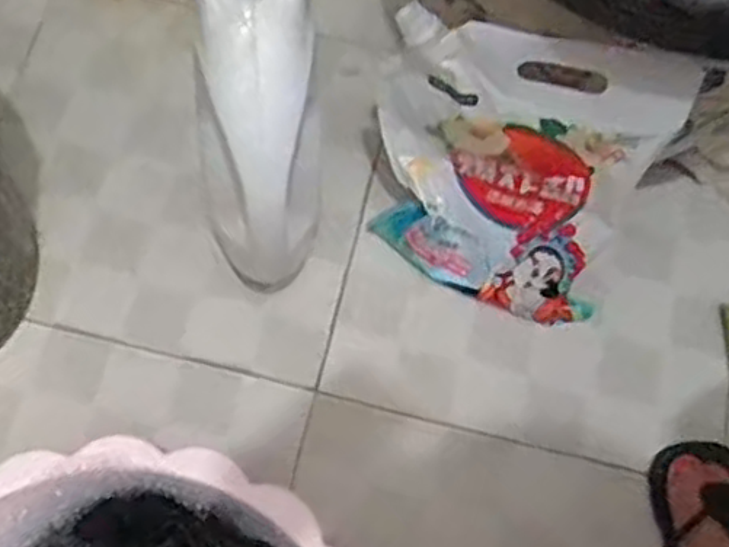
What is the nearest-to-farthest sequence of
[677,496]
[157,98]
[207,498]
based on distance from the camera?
[207,498], [677,496], [157,98]

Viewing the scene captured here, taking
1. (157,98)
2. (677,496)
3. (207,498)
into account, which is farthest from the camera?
(157,98)

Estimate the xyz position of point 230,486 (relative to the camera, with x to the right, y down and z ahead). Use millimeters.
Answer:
(-78, 123, 523)

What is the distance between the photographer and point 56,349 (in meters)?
0.66

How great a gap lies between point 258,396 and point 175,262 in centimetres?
12.2

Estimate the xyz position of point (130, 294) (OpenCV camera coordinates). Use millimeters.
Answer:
(-174, 16, 676)

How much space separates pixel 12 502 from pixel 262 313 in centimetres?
22.9

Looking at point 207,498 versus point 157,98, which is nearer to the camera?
point 207,498

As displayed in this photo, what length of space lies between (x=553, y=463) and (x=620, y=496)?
0.170 feet

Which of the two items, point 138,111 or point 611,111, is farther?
point 138,111

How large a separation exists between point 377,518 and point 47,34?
463 mm

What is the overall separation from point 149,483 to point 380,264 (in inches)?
10.00

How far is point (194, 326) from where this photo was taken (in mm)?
674

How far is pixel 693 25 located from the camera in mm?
498

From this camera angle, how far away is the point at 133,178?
2.277 feet

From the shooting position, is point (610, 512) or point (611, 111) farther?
point (610, 512)

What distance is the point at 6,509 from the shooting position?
0.52m

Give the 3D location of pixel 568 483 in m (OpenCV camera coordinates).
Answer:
(0.145, 0.151, 0.652)

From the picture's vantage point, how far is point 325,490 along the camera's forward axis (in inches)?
24.90

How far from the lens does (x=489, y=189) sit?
0.66m

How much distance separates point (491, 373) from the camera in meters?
0.68

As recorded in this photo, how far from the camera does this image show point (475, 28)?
551 mm

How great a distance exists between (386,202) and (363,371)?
0.15 meters
